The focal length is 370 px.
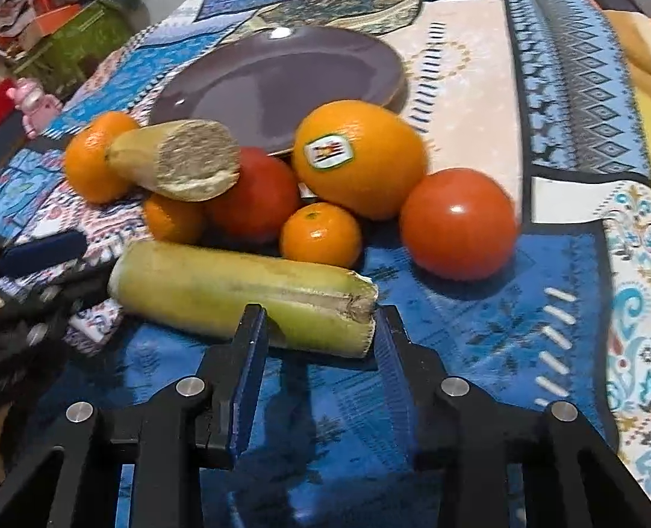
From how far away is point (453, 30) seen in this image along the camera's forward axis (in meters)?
0.252

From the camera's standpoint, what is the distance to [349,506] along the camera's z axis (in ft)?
0.323

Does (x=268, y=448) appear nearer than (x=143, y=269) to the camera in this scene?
Yes

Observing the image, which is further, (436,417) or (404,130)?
(404,130)

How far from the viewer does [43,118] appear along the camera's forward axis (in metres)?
0.756

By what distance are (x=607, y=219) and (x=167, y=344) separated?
8.40 inches

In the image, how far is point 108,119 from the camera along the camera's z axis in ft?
0.673

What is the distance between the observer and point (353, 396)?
131 millimetres

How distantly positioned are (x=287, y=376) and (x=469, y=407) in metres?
0.084

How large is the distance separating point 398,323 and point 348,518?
2.53 inches

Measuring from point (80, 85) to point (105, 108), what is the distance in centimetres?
125.1

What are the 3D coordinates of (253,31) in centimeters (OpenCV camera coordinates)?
(-8.5, -27.5, 37.4)

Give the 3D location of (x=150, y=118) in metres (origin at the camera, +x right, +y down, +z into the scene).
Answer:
(-0.131, -0.107, 0.240)

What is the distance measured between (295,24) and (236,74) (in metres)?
0.124

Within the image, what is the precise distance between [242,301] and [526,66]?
22.3cm

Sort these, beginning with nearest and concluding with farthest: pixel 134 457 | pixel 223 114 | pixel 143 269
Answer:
pixel 134 457 → pixel 143 269 → pixel 223 114

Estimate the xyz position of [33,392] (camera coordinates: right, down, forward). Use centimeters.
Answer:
(-9.6, 4.6, 9.0)

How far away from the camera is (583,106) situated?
0.551 ft

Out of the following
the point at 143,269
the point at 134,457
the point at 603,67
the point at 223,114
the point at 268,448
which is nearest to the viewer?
the point at 134,457

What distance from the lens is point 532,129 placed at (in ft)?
0.573

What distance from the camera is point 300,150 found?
154 mm

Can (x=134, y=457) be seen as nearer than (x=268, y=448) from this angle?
Yes

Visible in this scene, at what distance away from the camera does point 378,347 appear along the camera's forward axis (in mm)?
110
